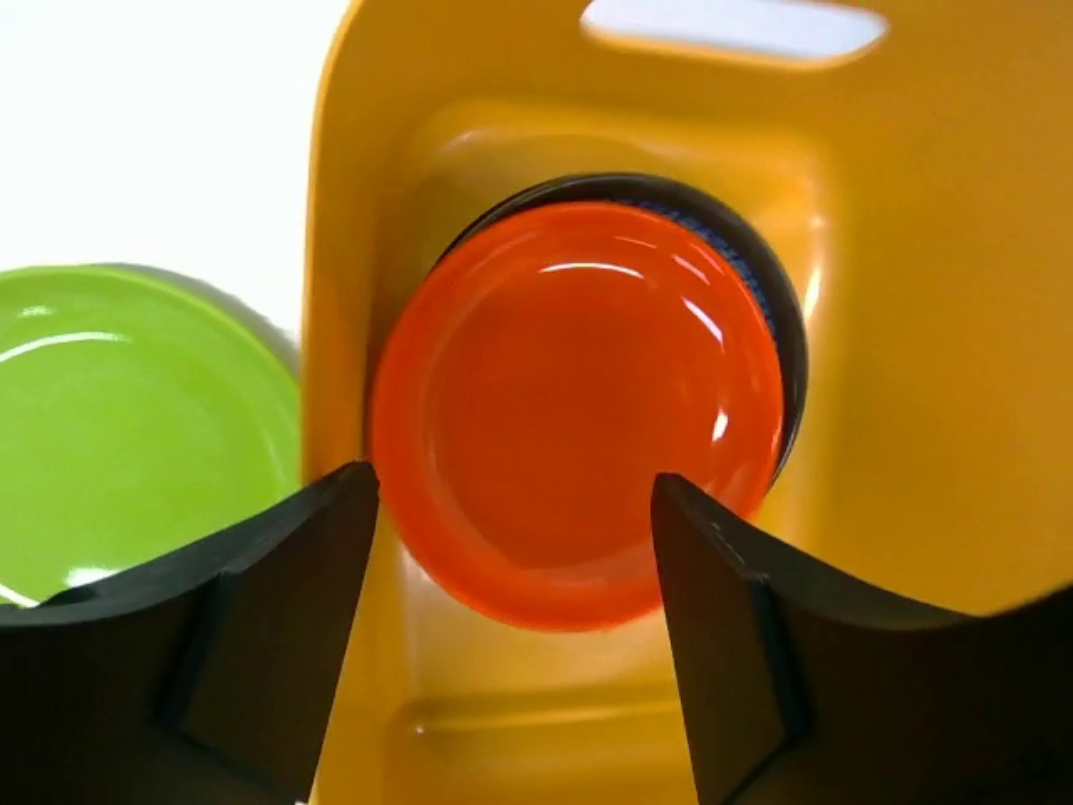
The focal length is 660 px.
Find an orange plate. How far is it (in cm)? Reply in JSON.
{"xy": [582, 353], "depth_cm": 22.2}
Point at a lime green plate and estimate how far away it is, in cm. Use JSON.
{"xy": [151, 411], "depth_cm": 22.7}
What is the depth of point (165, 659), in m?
0.072
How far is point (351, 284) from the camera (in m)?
0.178
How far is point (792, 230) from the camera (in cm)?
26.1
